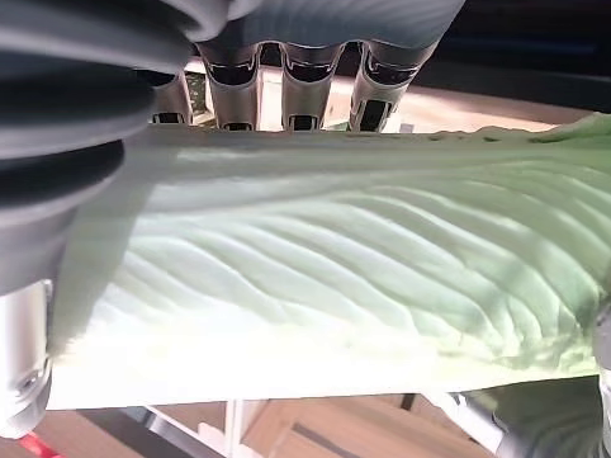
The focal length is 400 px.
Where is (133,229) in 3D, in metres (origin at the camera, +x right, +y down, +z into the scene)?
(-0.040, 0.000, 0.090)

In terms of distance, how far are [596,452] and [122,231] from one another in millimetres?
146

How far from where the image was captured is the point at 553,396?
155 millimetres

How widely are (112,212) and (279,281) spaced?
0.042 meters

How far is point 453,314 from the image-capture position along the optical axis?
103mm

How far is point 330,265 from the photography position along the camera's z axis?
98 mm

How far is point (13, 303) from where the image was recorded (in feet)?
0.203

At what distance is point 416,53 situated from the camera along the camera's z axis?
0.353ft

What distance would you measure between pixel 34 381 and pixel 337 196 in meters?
0.080

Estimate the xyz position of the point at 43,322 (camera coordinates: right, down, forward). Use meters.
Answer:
(-0.051, 0.018, 0.072)

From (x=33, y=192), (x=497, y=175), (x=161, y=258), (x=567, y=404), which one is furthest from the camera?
(x=567, y=404)

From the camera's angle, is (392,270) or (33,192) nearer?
(33,192)

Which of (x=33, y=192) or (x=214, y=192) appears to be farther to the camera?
(x=214, y=192)

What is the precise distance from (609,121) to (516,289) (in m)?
0.067

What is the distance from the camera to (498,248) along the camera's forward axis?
10.8 cm

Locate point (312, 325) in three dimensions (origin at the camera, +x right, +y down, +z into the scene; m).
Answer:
(0.002, 0.024, 0.096)

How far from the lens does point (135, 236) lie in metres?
0.090

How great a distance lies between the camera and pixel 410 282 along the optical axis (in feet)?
0.333

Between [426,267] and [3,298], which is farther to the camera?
[426,267]

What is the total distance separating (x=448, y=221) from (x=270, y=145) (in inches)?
1.94

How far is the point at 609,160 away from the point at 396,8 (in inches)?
3.00

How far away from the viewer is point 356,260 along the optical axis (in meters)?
0.099

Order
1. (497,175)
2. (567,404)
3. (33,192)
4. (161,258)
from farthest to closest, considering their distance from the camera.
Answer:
(567,404) → (497,175) → (161,258) → (33,192)
